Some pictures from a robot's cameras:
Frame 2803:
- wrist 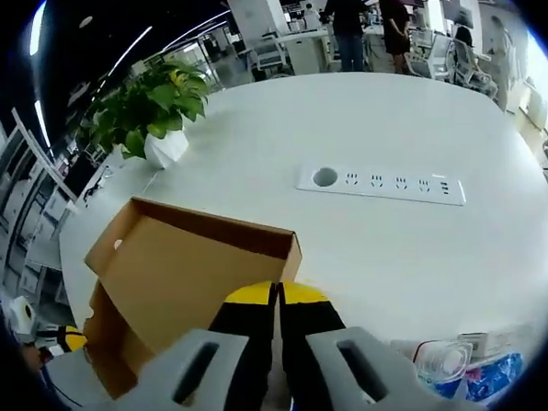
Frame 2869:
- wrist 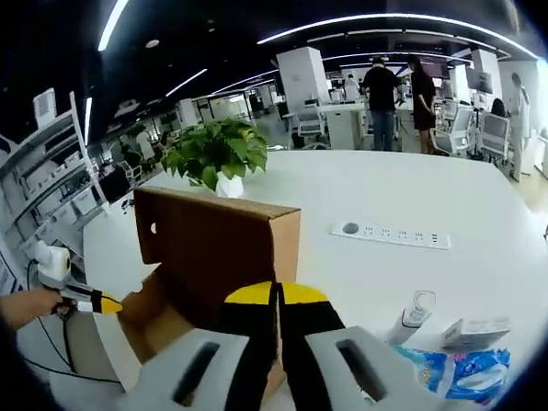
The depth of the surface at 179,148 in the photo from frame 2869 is 570 mm.
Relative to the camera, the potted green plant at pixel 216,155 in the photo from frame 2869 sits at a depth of 576 mm.
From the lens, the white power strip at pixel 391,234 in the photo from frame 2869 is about 379 mm away.
